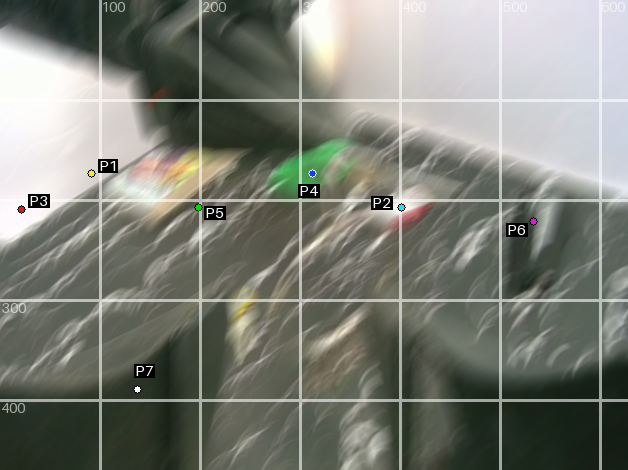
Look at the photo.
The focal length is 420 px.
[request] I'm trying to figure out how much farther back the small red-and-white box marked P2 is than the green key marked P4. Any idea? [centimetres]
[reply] Just about 37.5 cm.
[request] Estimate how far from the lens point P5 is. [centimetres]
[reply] It's roughly 62.0 cm from the lens.
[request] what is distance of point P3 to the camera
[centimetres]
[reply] Its depth is about 66.6 cm.
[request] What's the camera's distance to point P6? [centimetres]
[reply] Roughly 48.6 cm from the viewpoint.
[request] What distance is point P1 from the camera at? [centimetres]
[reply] Roughly 72.5 cm.
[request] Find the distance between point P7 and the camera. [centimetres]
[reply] About 7.1 cm.
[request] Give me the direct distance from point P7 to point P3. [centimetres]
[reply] Roughly 74.8 cm.
